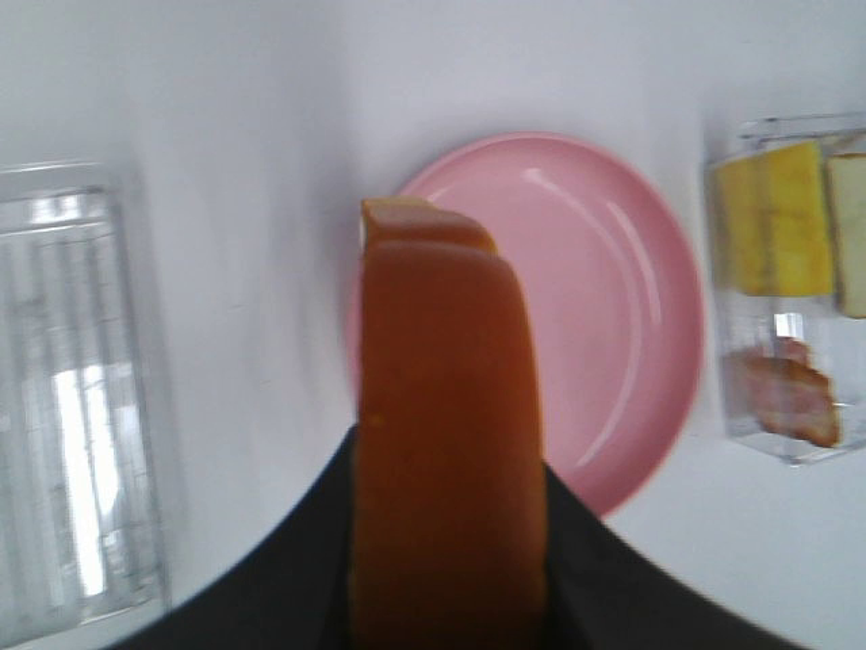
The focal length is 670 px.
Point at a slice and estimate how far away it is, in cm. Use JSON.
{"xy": [846, 169], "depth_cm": 43.5}
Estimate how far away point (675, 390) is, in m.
0.384
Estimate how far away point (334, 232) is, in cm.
33.9
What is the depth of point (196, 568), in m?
0.312
